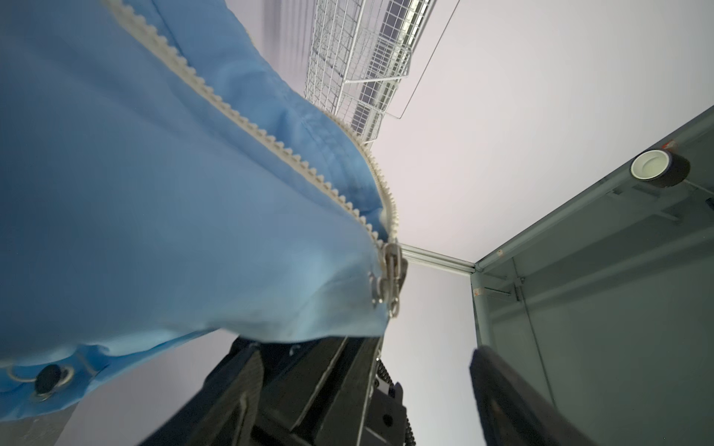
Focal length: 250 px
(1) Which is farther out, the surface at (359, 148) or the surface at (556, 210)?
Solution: Ranking the surface at (359, 148) and the surface at (556, 210) by depth, the farther comes out as the surface at (556, 210).
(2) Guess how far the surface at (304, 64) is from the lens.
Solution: The z-distance from the camera to the surface at (304, 64) is 45.9 cm.
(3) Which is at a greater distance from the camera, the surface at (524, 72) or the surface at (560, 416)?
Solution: Between the surface at (560, 416) and the surface at (524, 72), the one that lies farther from the camera is the surface at (524, 72).
